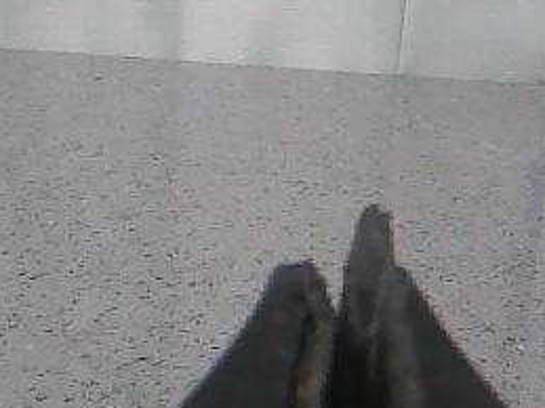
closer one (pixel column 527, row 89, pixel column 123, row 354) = pixel column 123, row 354
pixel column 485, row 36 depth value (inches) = 29.1
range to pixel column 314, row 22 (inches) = 29.2
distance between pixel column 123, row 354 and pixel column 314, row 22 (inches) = 17.1
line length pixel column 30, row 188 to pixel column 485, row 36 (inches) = 14.8
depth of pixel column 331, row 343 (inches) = 4.4
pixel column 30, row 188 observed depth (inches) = 19.8
